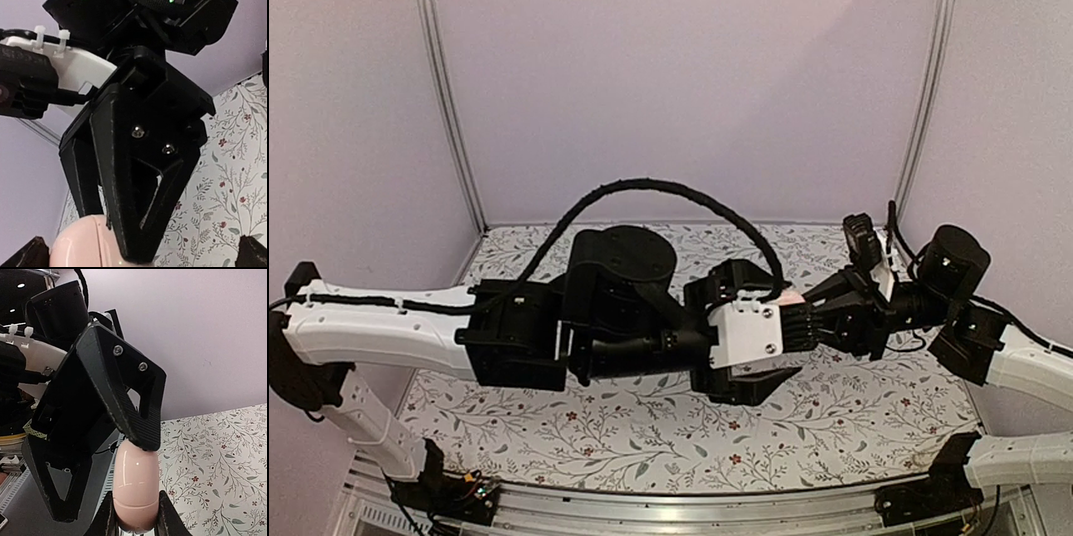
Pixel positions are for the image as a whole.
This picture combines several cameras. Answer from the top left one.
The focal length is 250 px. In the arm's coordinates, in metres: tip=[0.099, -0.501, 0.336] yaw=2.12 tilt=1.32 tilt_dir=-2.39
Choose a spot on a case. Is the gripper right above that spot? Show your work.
Case: at (97, 265)
Going straight down, the gripper lands at: (153, 255)
Error right in the picture ≈ -0.015 m
Error up in the picture ≈ -0.006 m
Picture right, in the arm's axes = (cos(yaw), sin(yaw)) = (cos(2.12), sin(2.12)) = (-0.522, 0.853)
Picture up, in the arm's axes = (-sin(yaw), cos(yaw)) = (-0.853, -0.522)
Move = error right × picture right + error up × picture up = -0.015 × (-0.522, 0.853) + (-0.006) × (-0.853, -0.522) = (0.013, -0.010) m
Target = tip + move = (0.099, -0.501) + (0.013, -0.010) = (0.112, -0.511) m
Length of the move = √(0.013² + (-0.010)²) = 0.016 m
Lined up (within 0.02 m)? 0.016 < 0.02, so yes
